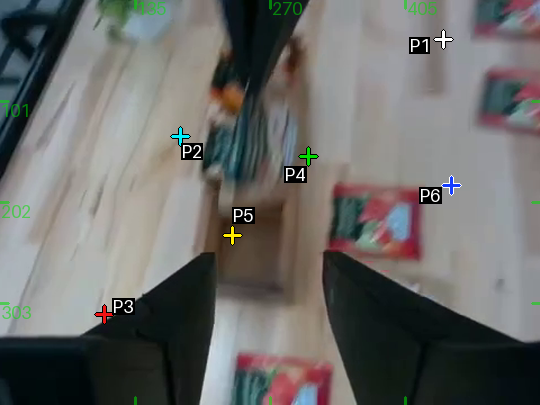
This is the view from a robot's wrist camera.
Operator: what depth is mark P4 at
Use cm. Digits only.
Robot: 36.3
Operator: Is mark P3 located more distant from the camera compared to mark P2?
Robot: no
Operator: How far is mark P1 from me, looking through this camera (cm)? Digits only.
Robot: 39.4
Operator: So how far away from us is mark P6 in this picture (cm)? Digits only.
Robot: 33.0
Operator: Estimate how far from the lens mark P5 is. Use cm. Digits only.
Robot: 33.6
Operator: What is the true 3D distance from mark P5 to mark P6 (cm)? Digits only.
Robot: 19.8
